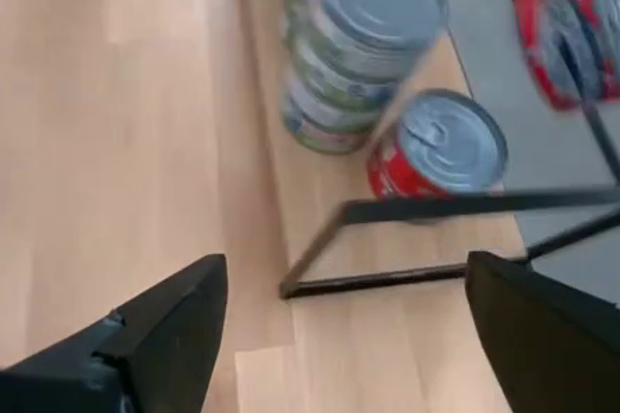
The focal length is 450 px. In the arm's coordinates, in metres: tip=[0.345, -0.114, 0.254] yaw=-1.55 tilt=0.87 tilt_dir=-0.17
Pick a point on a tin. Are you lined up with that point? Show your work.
Tin: pixel (439, 151)
Spot straight below the gripper: (237, 386)
Gap right in the picture ≈ 0.122 m
Gap up in the picture ≈ 0.146 m
Picture right, in the arm's axes = (cos(yaw), sin(yaw)) = (cos(-1.55), sin(-1.55)) = (0.021, -1.000)
Picture up, in the arm's axes = (-sin(yaw), cos(yaw)) = (1.000, 0.021)
Move = gap right * picture right + gap up * picture up = 0.122 * (0.021, -1.000) + 0.146 * (1.000, 0.021) = (0.149, -0.119) m
Target = tip + move = (0.345, -0.114) + (0.149, -0.119) = (0.494, -0.233) m
Distance to move = sqrt(0.149^2 + (-0.119)^2) = 0.191 m
Lined up (within 0.02 m)? 0.191 >= 0.02, so no
